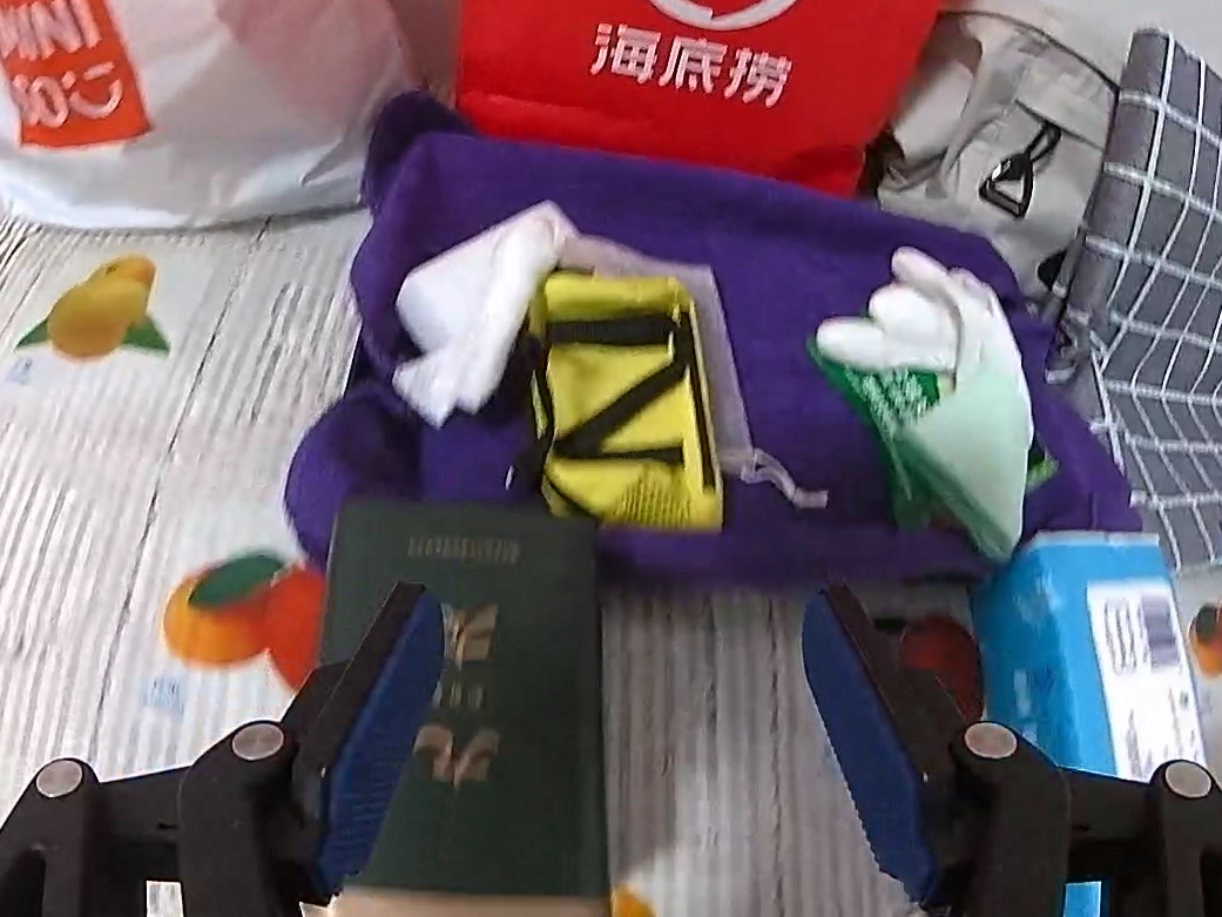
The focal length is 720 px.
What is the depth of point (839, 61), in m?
0.314
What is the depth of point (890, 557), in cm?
24.9
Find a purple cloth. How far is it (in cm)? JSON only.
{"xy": [795, 257], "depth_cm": 38.0}
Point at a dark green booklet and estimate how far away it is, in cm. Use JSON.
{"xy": [494, 835], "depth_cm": 15.4}
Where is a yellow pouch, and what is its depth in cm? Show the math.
Location: (619, 390)
Opposite edges: (620, 278), (630, 522)
Apparent size = sqrt((630 - 620)**2 + (522 - 278)**2) = 244 px
Actual size ~ 9.0 cm
Distance from the camera = focal length * actual size / apparent size = 720 * 9.0 / 244 = 26.6 cm
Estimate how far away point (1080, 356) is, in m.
0.349
